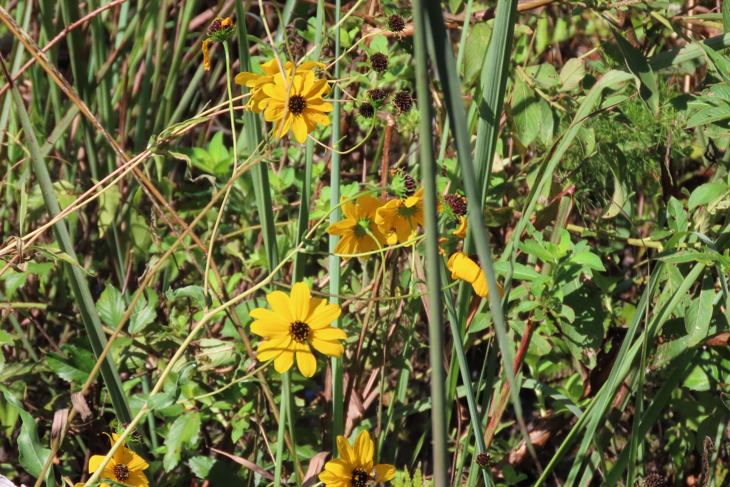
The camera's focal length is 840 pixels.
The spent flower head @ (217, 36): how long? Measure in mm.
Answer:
In real life, the spent flower head @ (217, 36) is about 36 millimetres long.
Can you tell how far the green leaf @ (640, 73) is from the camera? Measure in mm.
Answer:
From the lens, the green leaf @ (640, 73) is about 546 millimetres away.
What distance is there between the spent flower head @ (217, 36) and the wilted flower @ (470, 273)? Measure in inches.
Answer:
The segment joining the spent flower head @ (217, 36) and the wilted flower @ (470, 273) has a length of 8.5 inches.
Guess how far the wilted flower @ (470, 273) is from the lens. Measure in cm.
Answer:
The camera is separated from the wilted flower @ (470, 273) by 47.8 centimetres.
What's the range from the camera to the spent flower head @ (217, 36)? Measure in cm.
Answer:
From where the picture was taken, the spent flower head @ (217, 36) is about 52.3 centimetres away.
